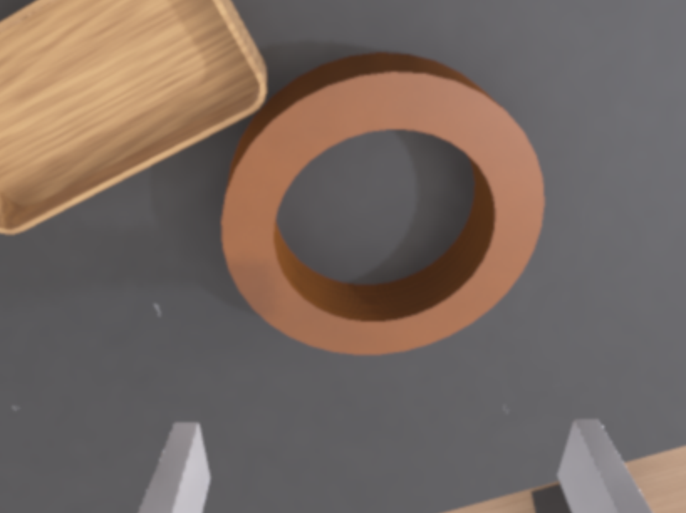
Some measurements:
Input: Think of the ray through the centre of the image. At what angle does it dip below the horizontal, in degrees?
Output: 56 degrees
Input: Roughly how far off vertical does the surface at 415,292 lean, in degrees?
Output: 0 degrees
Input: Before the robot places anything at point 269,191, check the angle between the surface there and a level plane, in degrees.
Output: 0 degrees
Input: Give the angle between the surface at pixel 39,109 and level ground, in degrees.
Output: 0 degrees
